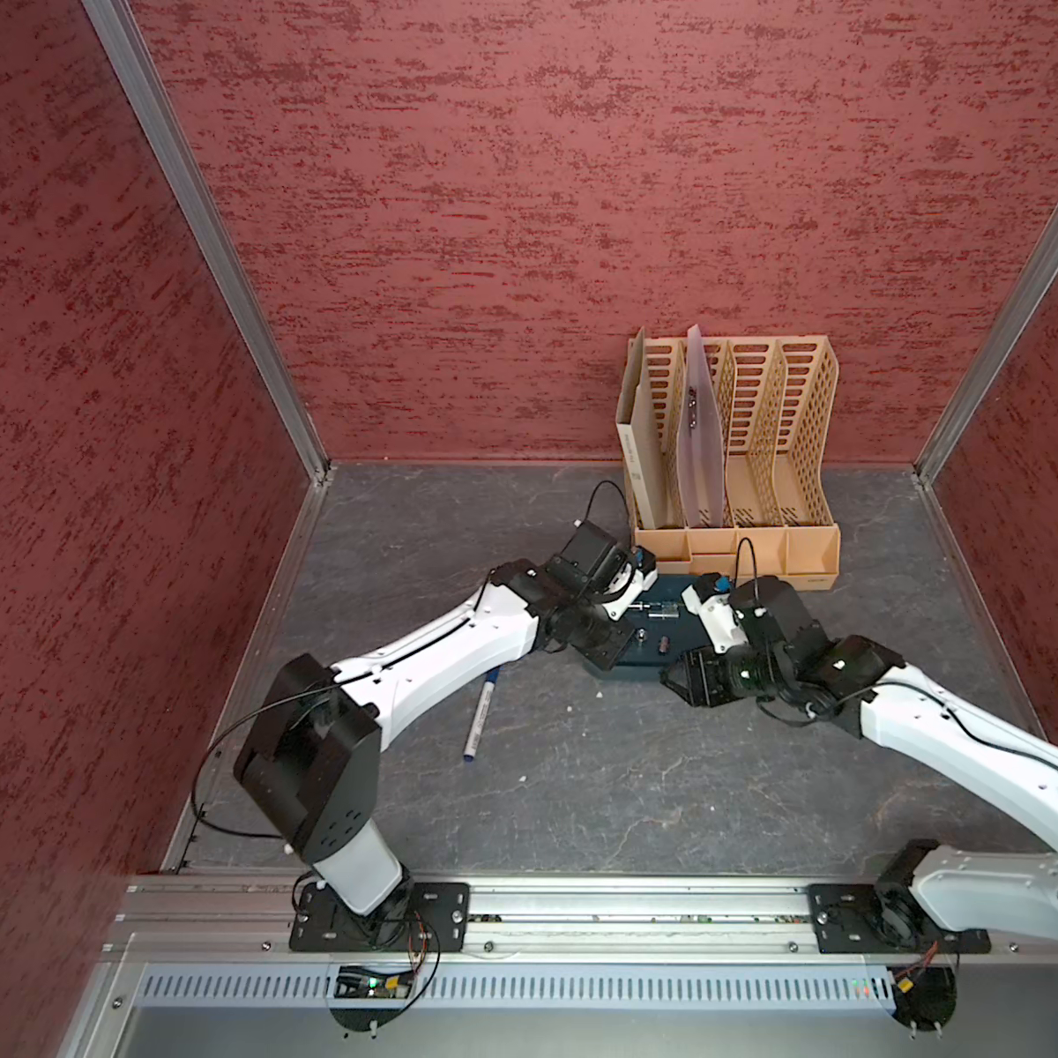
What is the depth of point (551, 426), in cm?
119.1
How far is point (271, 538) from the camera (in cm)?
111.3
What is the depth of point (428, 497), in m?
1.181
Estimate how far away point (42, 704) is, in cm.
64.9
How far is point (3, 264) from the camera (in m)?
0.602
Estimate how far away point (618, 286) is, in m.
0.975
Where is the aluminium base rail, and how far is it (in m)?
(506, 917), 0.764 m
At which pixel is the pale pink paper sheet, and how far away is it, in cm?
(699, 433), 117.1 cm
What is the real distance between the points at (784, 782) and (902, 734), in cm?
36.5
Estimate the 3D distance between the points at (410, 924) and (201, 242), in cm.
93.8
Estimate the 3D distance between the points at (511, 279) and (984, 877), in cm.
92.5
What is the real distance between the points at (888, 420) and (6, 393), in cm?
125.6
